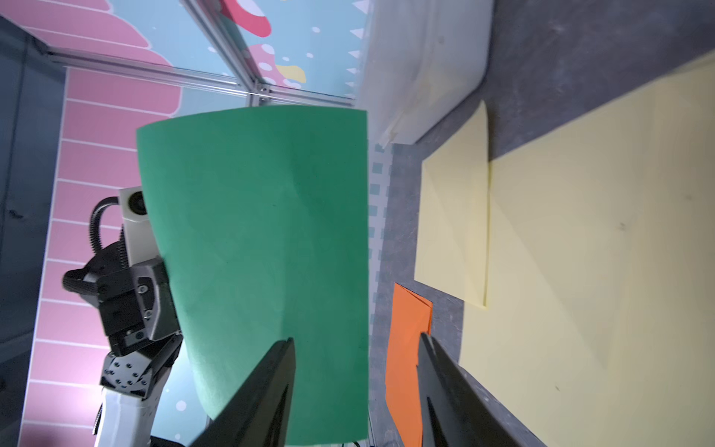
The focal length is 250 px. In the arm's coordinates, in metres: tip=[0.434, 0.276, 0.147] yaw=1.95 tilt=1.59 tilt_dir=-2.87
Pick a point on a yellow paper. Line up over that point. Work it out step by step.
Yellow paper: pixel (453, 227)
Where the gripper would land: (677, 404)
Gap right in the picture ≈ -0.016 m
Gap up in the picture ≈ 0.211 m
Picture right, in the arm's axes = (cos(yaw), sin(yaw)) = (cos(1.95), sin(1.95)) = (-0.370, 0.929)
Picture up, in the arm's axes = (-sin(yaw), cos(yaw)) = (-0.929, -0.370)
Move = gap right × picture right + gap up × picture up = -0.016 × (-0.370, 0.929) + 0.211 × (-0.929, -0.370) = (-0.190, -0.093) m
Target = tip + move = (0.434, 0.276) + (-0.190, -0.093) = (0.244, 0.183) m
Length of the move = √((-0.190)² + (-0.093)²) = 0.212 m
Lined up before the move (within 0.02 m)? 0.212 ≥ 0.02, so no
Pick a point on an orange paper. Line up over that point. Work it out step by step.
Orange paper: pixel (410, 306)
Where the gripper would land: (677, 404)
Gap right in the picture ≈ -0.176 m
Gap up in the picture ≈ 0.269 m
Picture right, in the arm's axes = (cos(yaw), sin(yaw)) = (cos(1.95), sin(1.95)) = (-0.370, 0.929)
Picture up, in the arm's axes = (-sin(yaw), cos(yaw)) = (-0.929, -0.370)
Move = gap right × picture right + gap up × picture up = -0.176 × (-0.370, 0.929) + 0.269 × (-0.929, -0.370) = (-0.185, -0.263) m
Target = tip + move = (0.434, 0.276) + (-0.185, -0.263) = (0.249, 0.013) m
Length of the move = √((-0.185)² + (-0.263)²) = 0.322 m
Lined up before the move (within 0.02 m)? 0.322 ≥ 0.02, so no
